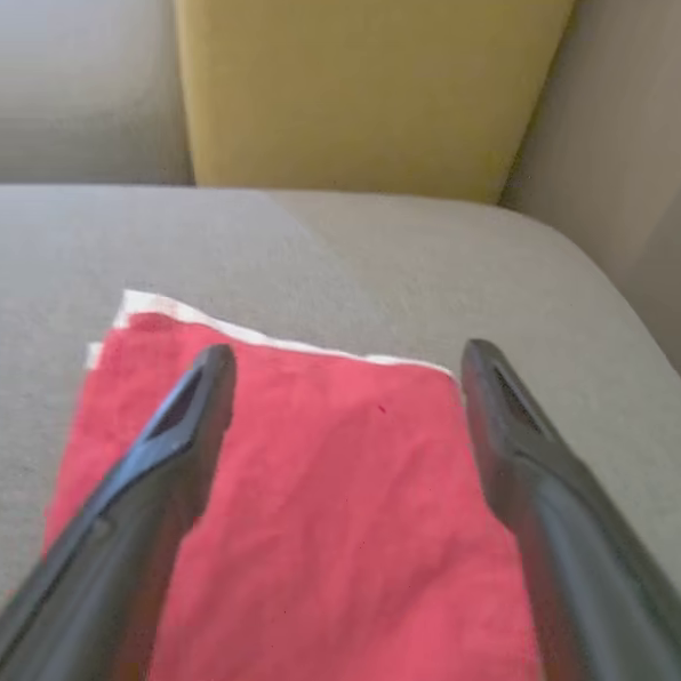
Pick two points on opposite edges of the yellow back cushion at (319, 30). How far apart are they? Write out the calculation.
Real size ≈ 31.1 cm
Opposite edges: (176, 30), (567, 30)
Apparent size = 567 - 176 = 391 px
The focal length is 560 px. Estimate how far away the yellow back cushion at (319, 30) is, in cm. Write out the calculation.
Distance = focal length × real size / apparent size = 560 × 31.1 / 391 = 44.5 cm
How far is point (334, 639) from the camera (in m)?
0.171
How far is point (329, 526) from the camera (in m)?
0.188
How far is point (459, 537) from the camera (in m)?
0.198
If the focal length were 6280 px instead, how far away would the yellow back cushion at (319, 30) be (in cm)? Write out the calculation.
Distance = focal length × real size / apparent size = 6280 × 31.1 / 391 = 499.5 cm
